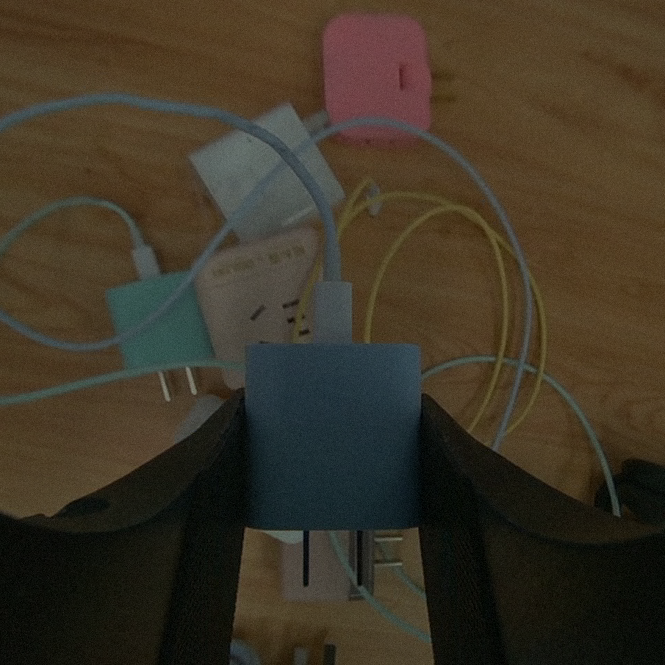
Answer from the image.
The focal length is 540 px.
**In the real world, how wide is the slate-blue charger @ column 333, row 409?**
38 millimeters

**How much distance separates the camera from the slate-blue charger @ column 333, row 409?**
120 millimeters

